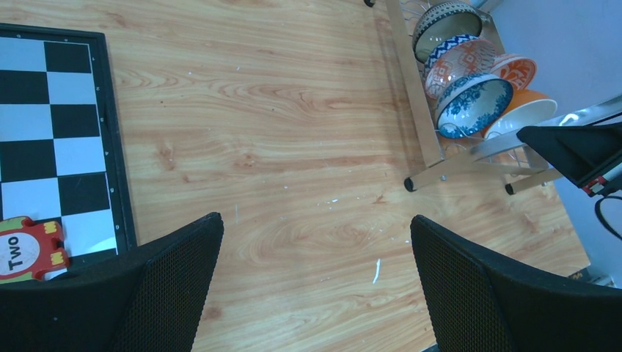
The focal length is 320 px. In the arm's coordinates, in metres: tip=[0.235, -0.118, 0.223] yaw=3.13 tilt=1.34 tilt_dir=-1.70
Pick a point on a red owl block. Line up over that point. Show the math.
Red owl block: pixel (33, 256)
Spot straight below the gripper: (223, 276)
Offset right in the picture: about -0.148 m
Offset up in the picture: about -0.004 m
Picture right, in the arm's axes = (cos(yaw), sin(yaw)) = (cos(3.13), sin(3.13)) = (-1.000, 0.012)
Picture up, in the arm's axes = (-sin(yaw), cos(yaw)) = (-0.012, -1.000)
Move = offset right * picture right + offset up * picture up = -0.148 * (-1.000, 0.012) + (-0.004) * (-0.012, -1.000) = (0.148, 0.002) m
Goal = tip + move = (0.235, -0.118) + (0.148, 0.002) = (0.383, -0.116) m
Length of the move = sqrt(0.148^2 + 0.002^2) = 0.148 m
Lined up to begin with (within 0.02 m)? 0.148 >= 0.02, so no
